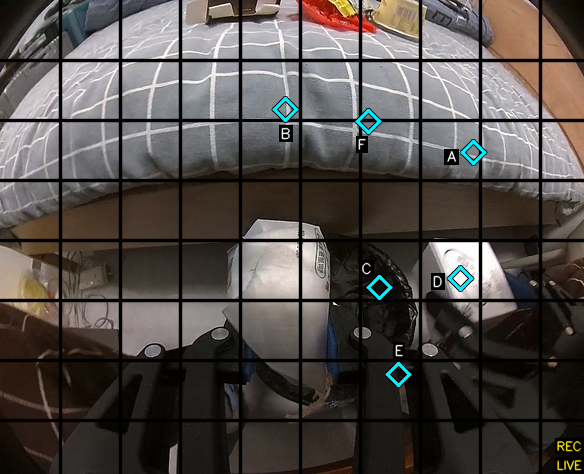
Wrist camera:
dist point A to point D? around 128mm
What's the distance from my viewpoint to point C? around 387mm
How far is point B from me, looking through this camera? around 126mm
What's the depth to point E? around 62mm
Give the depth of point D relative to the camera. around 113mm
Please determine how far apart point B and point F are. around 57mm
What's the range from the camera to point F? around 132mm
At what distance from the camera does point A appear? around 146mm
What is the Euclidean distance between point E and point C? around 352mm
